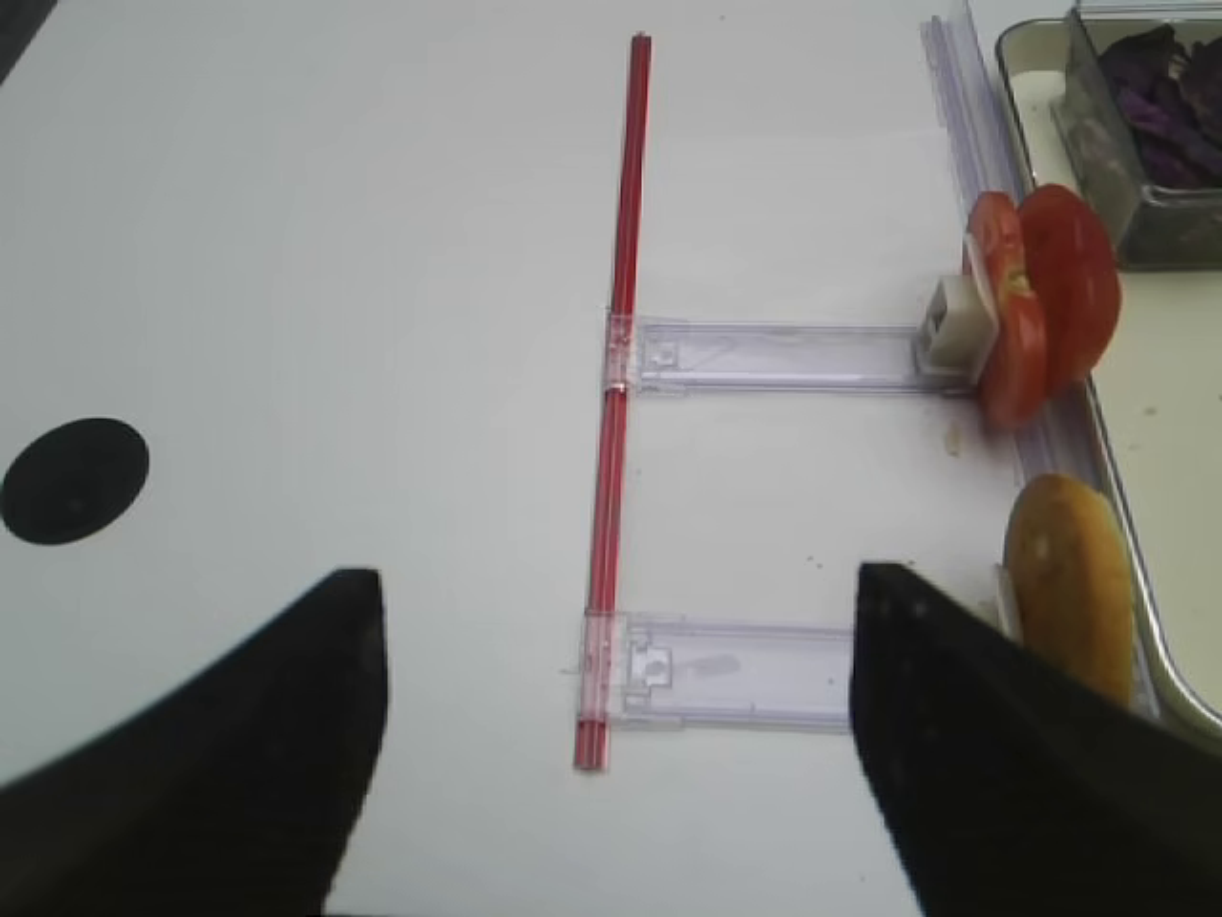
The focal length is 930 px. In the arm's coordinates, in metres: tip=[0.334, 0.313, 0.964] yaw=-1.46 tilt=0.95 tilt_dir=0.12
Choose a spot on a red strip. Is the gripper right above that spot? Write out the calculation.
Red strip: at (617, 384)
Where the gripper would land: (624, 866)
Offset right in the picture: about 0.001 m
Offset up in the picture: about 0.187 m
Picture right, in the arm's axes = (cos(yaw), sin(yaw)) = (cos(-1.46), sin(-1.46)) = (0.111, -0.994)
Picture up, in the arm's axes = (-sin(yaw), cos(yaw)) = (0.994, 0.111)
Move = offset right * picture right + offset up * picture up = 0.001 * (0.111, -0.994) + 0.187 * (0.994, 0.111) = (0.186, 0.020) m
New position = tip + move = (0.334, 0.313) + (0.186, 0.020) = (0.520, 0.333) m
Distance to move = sqrt(0.186^2 + 0.020^2) = 0.187 m
Lined up (within 0.02 m)? 0.187 >= 0.02, so no
